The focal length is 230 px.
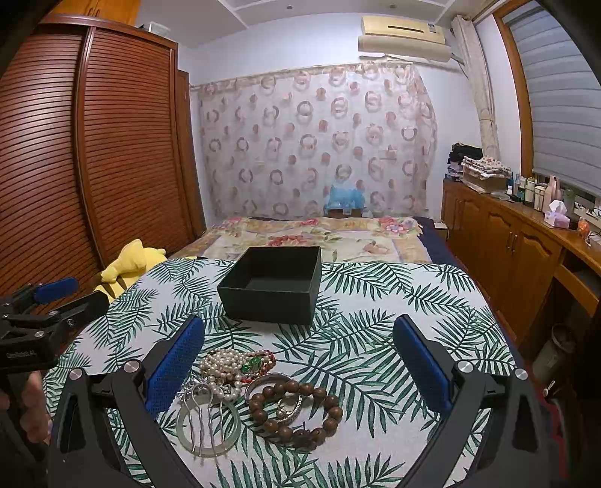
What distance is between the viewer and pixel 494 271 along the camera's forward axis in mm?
1106

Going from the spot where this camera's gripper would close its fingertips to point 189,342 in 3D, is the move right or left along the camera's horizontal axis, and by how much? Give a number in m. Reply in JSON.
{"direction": "left", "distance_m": 0.050}

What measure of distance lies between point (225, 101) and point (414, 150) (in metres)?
1.89

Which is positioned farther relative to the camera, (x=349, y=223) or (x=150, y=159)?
(x=349, y=223)

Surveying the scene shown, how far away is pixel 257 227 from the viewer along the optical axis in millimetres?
1527

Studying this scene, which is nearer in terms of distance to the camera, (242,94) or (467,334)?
(467,334)

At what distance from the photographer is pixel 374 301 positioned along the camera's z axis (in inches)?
12.93

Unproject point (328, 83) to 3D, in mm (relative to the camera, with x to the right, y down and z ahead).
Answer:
(270, -1552, 1693)

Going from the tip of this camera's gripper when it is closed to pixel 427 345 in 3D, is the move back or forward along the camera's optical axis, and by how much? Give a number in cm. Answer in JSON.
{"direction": "back", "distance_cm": 5.3}

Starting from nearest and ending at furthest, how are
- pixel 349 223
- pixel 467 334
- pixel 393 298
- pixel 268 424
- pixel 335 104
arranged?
pixel 268 424 < pixel 467 334 < pixel 393 298 < pixel 349 223 < pixel 335 104

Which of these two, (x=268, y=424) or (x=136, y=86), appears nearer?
(x=268, y=424)

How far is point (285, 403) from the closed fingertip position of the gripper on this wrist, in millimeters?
134

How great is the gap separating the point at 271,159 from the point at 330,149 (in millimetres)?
563

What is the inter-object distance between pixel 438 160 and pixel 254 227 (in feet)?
5.92

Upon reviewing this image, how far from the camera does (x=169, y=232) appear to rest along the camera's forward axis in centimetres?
123.1

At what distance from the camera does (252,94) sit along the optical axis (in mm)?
1825

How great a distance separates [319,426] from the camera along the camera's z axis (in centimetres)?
17.1

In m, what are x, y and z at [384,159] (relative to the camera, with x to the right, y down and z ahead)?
(0.778, -0.861, 1.905)

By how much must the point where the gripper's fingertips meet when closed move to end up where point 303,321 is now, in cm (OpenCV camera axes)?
(0.5, 5.3, 16.7)

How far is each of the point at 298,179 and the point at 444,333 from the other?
81.18 inches

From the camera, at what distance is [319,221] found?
1502 millimetres

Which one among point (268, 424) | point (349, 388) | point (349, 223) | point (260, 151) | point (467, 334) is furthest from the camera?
point (260, 151)

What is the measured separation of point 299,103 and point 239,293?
2102 mm

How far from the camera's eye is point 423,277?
0.36 meters

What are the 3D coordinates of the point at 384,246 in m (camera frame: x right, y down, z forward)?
(0.440, -0.038, 1.149)

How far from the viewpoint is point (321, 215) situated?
2.24 meters

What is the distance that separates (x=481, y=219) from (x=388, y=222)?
2.390 feet
